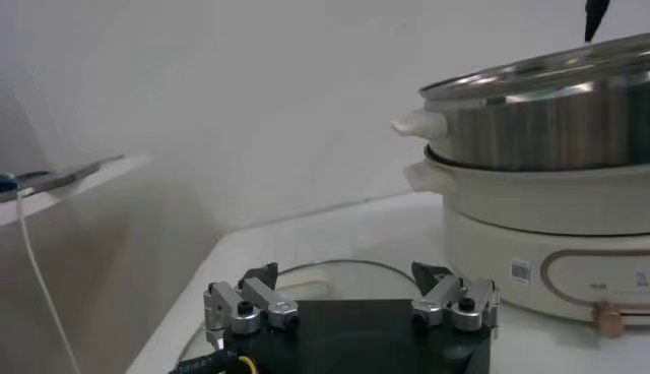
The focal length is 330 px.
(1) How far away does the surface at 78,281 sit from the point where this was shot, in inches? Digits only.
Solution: 29.9
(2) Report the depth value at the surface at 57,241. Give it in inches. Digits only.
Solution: 28.7
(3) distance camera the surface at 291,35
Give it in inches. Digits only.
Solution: 24.3
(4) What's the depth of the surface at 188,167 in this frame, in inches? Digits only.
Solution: 27.1
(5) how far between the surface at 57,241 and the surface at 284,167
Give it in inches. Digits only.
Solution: 21.1
